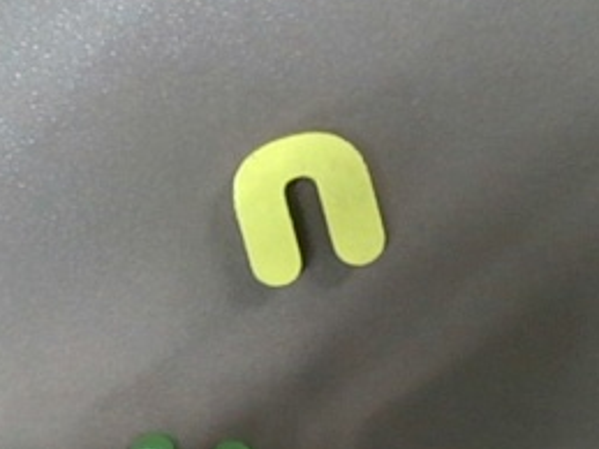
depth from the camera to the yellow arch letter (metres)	0.152
